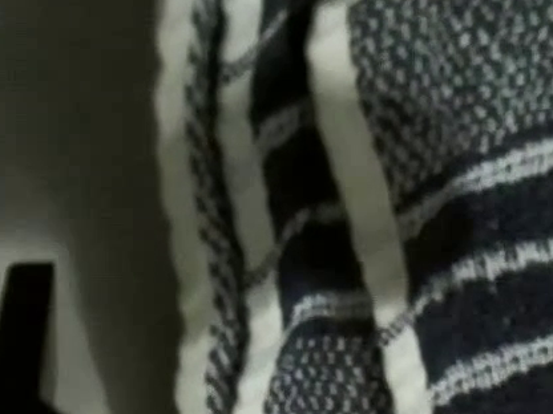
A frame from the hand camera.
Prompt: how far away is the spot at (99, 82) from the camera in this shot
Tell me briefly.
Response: About 17.6 cm from the camera.

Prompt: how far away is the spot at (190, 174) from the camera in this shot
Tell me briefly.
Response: About 16.6 cm from the camera.

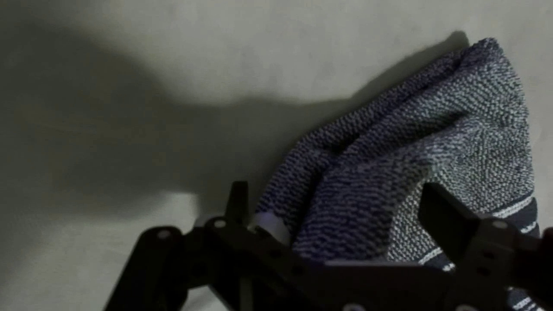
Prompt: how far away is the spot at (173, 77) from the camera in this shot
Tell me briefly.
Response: About 16.2 cm from the camera.

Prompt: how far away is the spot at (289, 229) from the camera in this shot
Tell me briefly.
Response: About 15.6 cm from the camera.

